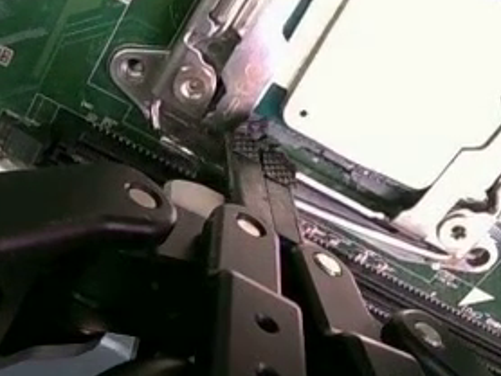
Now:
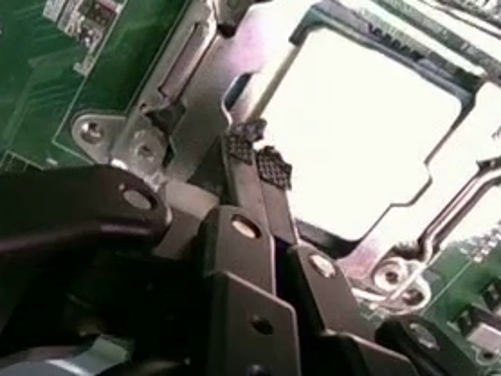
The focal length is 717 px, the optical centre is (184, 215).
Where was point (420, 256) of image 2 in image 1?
[491, 208]
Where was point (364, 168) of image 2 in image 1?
[435, 105]
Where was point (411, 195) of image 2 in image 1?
[485, 136]
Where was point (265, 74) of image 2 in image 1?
out of view
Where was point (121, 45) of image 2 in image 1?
out of view
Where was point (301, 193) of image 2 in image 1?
[364, 135]
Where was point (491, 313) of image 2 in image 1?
out of view
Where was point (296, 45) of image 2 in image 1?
out of view
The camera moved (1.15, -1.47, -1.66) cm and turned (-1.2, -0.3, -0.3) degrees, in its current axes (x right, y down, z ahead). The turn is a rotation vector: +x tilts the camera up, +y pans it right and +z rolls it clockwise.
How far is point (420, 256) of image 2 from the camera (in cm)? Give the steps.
Match in image 1: (491, 208)
Lens distortion: small
With the camera's turn undone = (491, 208) rotated by (1.2, 0.3, 0.3) degrees = (496, 195)
Disparity in x = 496 − 420 = 76 px
Pixels from centre = 496 − 184 = 312 px
Depth = (focal length × move right − pixels from centre × move ahead) / disparity = (717 × 1.15 − 312 × (-1.66)) / 76 = (824.55 − (-517.92)) / 76 = 1342.47 / 76 = 17.7 cm
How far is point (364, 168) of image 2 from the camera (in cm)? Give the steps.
Match in image 1: (435, 105)
Lens distortion: small
With the camera's turn undone = (435, 105) rotated by (1.2, 0.3, 0.3) degrees = (441, 91)
Disparity in x = 441 − 364 = 77 px
Pixels from centre = 441 − 184 = 257 px
Depth = (focal length × move right − pixels from centre × move ahead) / disparity = (717 × 1.15 − 257 × (-1.66)) / 77 = (824.55 − (-426.62)) / 77 = 1251.17 / 77 = 16.2 cm
